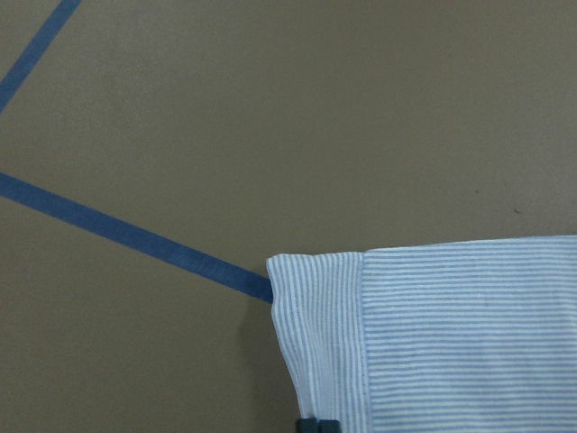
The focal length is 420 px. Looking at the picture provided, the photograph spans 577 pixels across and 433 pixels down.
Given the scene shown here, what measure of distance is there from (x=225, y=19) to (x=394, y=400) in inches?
8.06

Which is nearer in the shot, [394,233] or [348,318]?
[348,318]

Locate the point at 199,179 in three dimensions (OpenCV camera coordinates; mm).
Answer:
(-42, -19, 197)

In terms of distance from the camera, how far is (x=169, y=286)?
0.18 metres

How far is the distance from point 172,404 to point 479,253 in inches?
5.70

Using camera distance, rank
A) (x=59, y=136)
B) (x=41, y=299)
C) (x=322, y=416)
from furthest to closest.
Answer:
(x=59, y=136) > (x=41, y=299) > (x=322, y=416)

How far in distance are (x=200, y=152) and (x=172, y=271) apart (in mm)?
59

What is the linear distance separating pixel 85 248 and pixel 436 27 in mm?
215

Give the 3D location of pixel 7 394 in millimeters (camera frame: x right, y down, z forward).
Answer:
(-111, 69, 164)

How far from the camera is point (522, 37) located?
9.22 inches

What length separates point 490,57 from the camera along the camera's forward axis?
0.749 ft

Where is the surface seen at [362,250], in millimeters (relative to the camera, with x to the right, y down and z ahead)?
(33, 14, 190)

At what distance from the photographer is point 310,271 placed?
17.5cm

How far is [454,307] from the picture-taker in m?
0.18

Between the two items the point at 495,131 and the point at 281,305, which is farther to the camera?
the point at 495,131

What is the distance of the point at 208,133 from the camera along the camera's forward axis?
205 mm

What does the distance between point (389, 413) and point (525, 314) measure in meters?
0.07

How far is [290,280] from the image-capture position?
173mm

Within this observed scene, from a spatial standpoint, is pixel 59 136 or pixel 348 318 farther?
pixel 59 136

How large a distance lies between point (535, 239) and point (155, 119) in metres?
0.19

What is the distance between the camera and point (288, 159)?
7.98 inches

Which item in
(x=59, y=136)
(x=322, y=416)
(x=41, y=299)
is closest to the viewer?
(x=322, y=416)

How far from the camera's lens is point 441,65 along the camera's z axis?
225 millimetres
